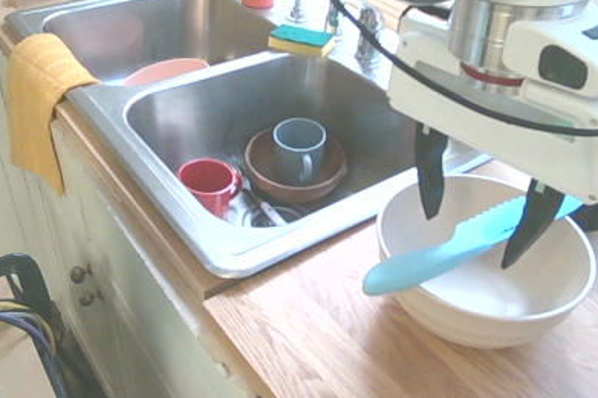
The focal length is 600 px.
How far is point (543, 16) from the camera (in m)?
0.375
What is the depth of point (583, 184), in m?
0.399
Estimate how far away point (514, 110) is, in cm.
42.5
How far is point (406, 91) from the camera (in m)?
0.507
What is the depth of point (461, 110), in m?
0.465
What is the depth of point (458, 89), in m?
0.461
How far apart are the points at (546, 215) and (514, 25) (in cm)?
15.9
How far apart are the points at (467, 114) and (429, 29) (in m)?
0.072
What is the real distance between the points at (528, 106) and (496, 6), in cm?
7.9
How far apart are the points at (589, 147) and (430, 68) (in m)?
0.136
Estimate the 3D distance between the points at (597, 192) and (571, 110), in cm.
5.6
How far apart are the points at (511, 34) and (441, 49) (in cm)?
8.1
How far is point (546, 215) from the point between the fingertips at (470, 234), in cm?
7.9
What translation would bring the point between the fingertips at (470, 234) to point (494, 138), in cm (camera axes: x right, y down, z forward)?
-1.1, -8.1, -7.7
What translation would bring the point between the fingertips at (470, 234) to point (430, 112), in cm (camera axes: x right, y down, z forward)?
-4.5, -10.4, -3.2
